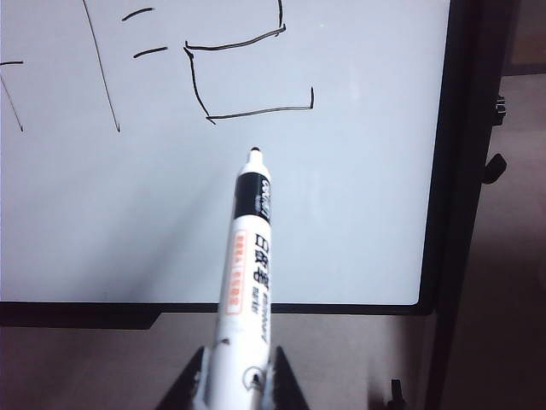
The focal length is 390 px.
Between the spot at pixel 388,46 and the marker pen seen at 248,283, the nearer to the camera turns out to be the marker pen seen at 248,283.
Of the spot at pixel 457,98 and the spot at pixel 146,242, the more distant from the viewpoint is the spot at pixel 146,242.
In this image, the depth of the spot at pixel 454,361 is roughly 1103 millimetres.
The real-world distance between the spot at pixel 224,83 and the marker pen seen at 248,283 is approximately 243 millimetres.
As for the spot at pixel 385,255 and the spot at pixel 224,83, the farther away is the spot at pixel 385,255.
From the viewpoint of this photo, the spot at pixel 326,56 is 296 millimetres away.
